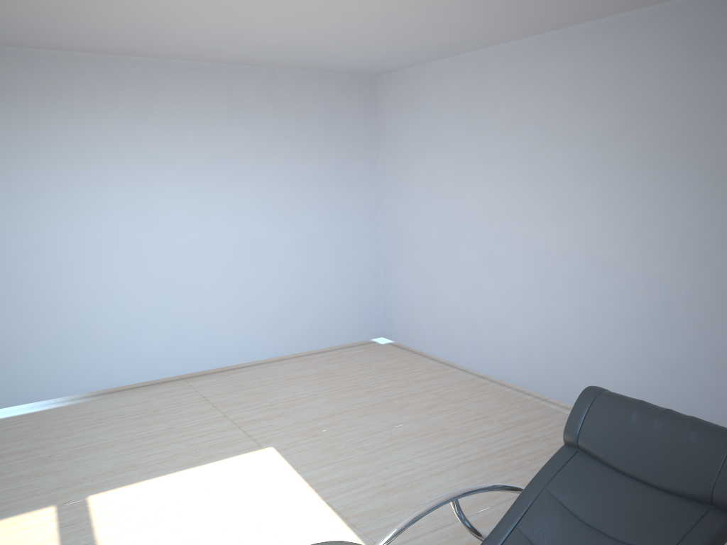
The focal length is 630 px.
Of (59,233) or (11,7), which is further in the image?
(59,233)

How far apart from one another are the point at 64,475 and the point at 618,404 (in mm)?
3419

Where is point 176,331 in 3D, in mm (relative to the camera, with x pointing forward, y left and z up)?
(5915, 1758, -550)

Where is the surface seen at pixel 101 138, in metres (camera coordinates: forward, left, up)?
(5.37, 2.23, 1.14)

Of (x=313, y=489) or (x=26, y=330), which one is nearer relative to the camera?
(x=313, y=489)

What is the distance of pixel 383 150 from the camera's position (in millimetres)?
6827

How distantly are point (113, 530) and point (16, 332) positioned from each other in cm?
249

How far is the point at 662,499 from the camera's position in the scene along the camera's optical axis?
229 centimetres

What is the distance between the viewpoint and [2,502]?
12.3ft

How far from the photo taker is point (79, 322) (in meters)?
5.45

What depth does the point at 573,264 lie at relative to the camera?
485cm

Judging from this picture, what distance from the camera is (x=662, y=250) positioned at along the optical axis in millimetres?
4227

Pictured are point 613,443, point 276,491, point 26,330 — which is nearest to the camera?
point 613,443

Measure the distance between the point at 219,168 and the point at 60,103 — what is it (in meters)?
1.43

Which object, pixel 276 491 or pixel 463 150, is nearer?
pixel 276 491

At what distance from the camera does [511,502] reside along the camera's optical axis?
3.63m

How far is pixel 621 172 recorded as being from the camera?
4.42m

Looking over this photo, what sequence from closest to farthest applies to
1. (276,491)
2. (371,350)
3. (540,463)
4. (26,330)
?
1. (276,491)
2. (540,463)
3. (26,330)
4. (371,350)

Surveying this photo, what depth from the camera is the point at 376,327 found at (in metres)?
7.16

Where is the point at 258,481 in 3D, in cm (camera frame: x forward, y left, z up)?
(394, 66, -131)

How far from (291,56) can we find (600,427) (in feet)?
13.9

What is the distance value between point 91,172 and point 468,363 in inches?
149

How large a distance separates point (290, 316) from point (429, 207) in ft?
5.96
